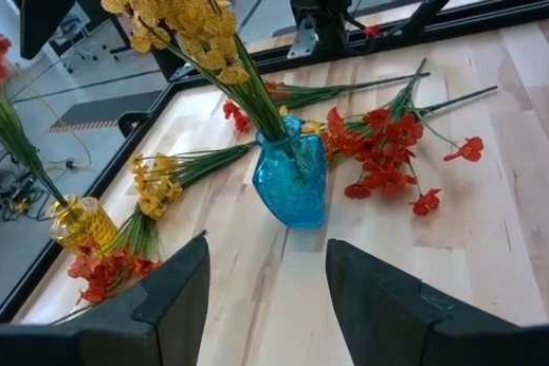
Operator: If the image centre were the origin and the x-axis pointed right, would the amber vase near (x=83, y=226)'s x value be positive or negative?
Robot: negative
Operator: Suppose someone exchanges the positions of the blue vase near (x=290, y=174) and the amber vase near (x=83, y=226); where would the blue vase near (x=290, y=174) sit relative to the amber vase near (x=83, y=226) in the photo, right or left?
Robot: left
